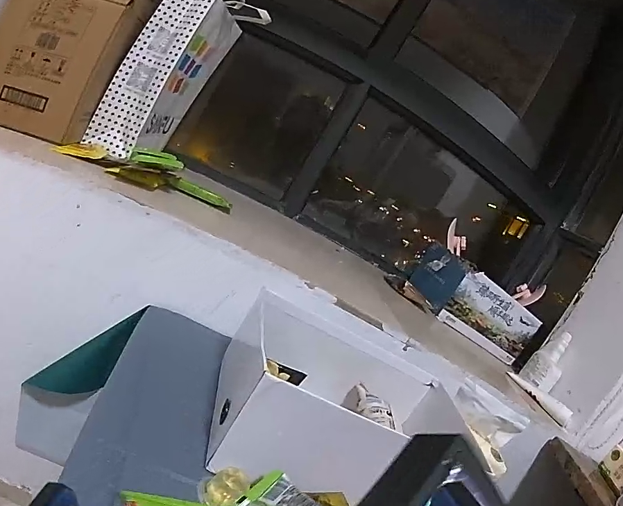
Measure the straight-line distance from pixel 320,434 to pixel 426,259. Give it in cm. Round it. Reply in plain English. 91 cm or so.
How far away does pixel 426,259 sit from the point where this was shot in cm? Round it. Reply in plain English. That's 118 cm.
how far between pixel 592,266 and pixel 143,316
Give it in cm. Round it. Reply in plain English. Best guess: 113 cm.
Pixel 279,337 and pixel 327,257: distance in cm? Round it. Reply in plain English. That's roughly 36 cm.
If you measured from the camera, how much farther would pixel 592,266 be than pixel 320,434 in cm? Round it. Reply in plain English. Close to 68 cm.
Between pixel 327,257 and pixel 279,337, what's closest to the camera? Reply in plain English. Pixel 279,337, I think.
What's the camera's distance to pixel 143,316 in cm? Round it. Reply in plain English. 55 cm.
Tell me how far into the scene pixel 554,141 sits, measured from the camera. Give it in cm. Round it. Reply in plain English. I'd estimate 126 cm.
